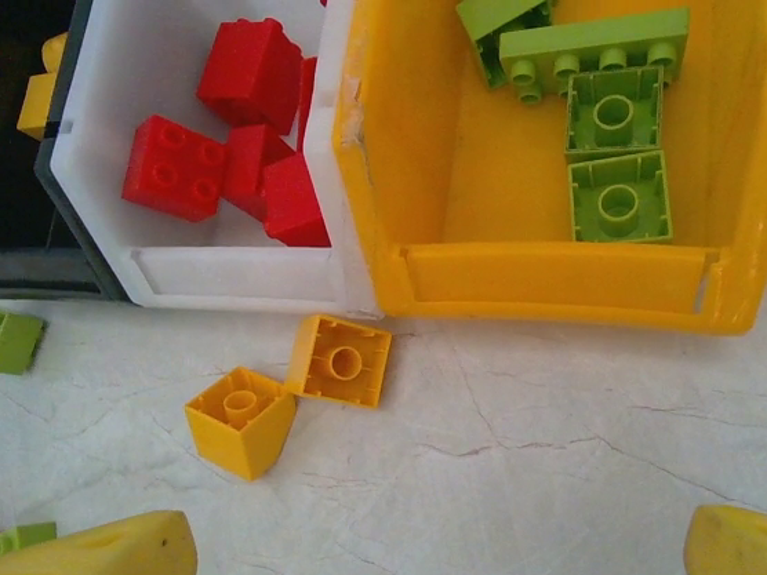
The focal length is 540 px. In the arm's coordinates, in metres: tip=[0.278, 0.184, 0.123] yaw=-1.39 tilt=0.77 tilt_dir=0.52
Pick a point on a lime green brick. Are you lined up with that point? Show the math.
Lime green brick: at (17, 331)
Going straight down, the gripper lands at: (534, 503)
Gap right in the picture ≈ -0.264 m
Gap up in the picture ≈ 0.086 m
Picture right, in the arm's axes = (cos(yaw), sin(yaw)) = (cos(-1.39), sin(-1.39)) = (0.180, -0.984)
Picture up, in the arm's axes = (-sin(yaw), cos(yaw)) = (0.984, 0.180)
Move = gap right × picture right + gap up × picture up = -0.264 × (0.180, -0.984) + 0.086 × (0.984, 0.180) = (0.037, 0.275) m
New position = tip + move = (0.278, 0.184) + (0.037, 0.275) = (0.315, 0.459) m
Length of the move = √(0.037² + 0.275²) = 0.277 m
Lined up (within 0.02 m)? 0.277 ≥ 0.02, so no
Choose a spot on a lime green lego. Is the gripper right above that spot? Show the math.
Lime green lego: at (541, 55)
Going straight down, the gripper lands at: (534, 503)
Gap right in the picture ≈ 0.018 m
Gap up in the picture ≈ 0.155 m
Picture right, in the arm's axes = (cos(yaw), sin(yaw)) = (cos(-1.39), sin(-1.39)) = (0.180, -0.984)
Picture up, in the arm's axes = (-sin(yaw), cos(yaw)) = (0.984, 0.180)
Move = gap right × picture right + gap up × picture up = 0.018 × (0.180, -0.984) + 0.155 × (0.984, 0.180) = (0.156, 0.010) m
New position = tip + move = (0.278, 0.184) + (0.156, 0.010) = (0.434, 0.194) m
Length of the move = √(0.156² + 0.010²) = 0.156 m
Lined up (within 0.02 m)? 0.156 ≥ 0.02, so no
